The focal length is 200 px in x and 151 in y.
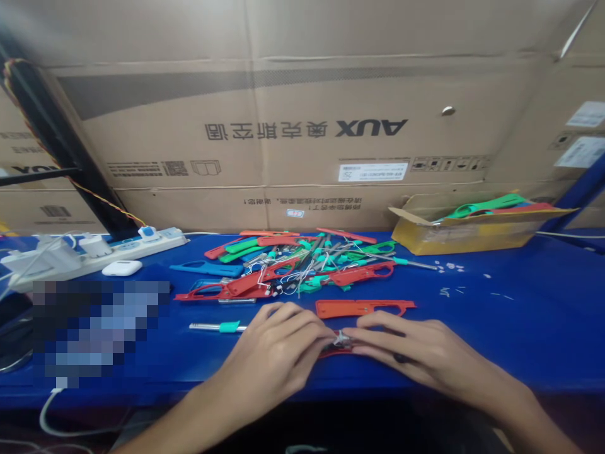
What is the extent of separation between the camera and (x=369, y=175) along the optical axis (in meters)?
0.46

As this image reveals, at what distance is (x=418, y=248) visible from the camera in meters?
0.45

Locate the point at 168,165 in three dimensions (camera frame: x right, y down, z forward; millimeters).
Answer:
(-290, -175, 418)

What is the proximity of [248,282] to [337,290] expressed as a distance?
151 mm

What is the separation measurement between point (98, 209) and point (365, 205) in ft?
2.12

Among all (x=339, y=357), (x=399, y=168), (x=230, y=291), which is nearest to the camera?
(x=339, y=357)

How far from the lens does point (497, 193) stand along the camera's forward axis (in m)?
0.53

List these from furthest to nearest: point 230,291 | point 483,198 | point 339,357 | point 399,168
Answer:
point 483,198 > point 399,168 > point 230,291 > point 339,357

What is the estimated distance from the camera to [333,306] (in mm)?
309

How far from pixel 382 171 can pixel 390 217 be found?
0.17 metres

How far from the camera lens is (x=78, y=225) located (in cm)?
49.3

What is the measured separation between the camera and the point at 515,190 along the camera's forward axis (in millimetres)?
516

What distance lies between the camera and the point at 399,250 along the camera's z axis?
1.554 ft

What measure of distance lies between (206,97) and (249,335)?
0.48 meters

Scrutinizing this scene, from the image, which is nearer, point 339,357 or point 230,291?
point 339,357

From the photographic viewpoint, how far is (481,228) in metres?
0.43

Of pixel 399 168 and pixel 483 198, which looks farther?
pixel 483 198

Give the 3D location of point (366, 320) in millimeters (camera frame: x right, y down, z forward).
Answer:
(72, 140, 235)

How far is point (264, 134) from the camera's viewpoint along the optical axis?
39.1 cm

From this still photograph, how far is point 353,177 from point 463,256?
1.113 ft

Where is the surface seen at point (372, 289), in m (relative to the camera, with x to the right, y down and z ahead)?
(0.119, 0.141, 0.354)

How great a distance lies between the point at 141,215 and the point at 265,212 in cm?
32.5

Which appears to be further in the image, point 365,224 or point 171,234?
point 365,224
